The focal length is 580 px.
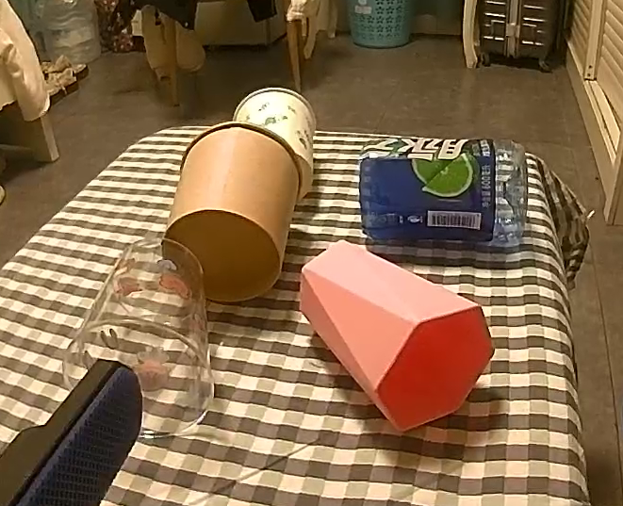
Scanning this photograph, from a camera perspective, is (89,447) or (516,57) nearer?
(89,447)

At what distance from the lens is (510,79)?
2.115 meters

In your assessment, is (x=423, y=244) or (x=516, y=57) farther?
(x=516, y=57)

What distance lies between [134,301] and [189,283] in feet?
0.109

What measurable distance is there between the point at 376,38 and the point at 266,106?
2.195 metres

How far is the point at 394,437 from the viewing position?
0.270 m

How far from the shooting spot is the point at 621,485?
740 millimetres

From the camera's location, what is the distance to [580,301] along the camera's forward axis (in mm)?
1086

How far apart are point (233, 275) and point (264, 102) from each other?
17.9 centimetres

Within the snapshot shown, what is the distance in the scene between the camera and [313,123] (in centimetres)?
48.9

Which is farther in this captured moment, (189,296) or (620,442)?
(620,442)

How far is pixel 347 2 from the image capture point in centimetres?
245.7

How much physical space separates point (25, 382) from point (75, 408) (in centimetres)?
26.5

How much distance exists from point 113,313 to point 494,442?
20.2 cm

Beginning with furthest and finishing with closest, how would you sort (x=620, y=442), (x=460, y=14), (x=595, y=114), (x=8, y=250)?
(x=460, y=14)
(x=595, y=114)
(x=8, y=250)
(x=620, y=442)

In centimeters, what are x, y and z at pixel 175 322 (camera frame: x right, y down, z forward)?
(-7.0, 3.6, 29.2)

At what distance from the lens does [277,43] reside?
2.515 m

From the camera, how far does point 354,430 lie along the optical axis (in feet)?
0.914

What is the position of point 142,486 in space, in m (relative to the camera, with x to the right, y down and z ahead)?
(-0.084, 0.114, 0.258)

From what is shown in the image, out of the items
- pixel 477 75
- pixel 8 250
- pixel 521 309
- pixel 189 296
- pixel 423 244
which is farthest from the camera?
pixel 477 75

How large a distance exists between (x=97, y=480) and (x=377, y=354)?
0.564 feet

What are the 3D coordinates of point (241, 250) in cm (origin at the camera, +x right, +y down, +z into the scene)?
(-4.1, -0.1, 34.2)

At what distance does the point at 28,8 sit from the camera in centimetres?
307.4
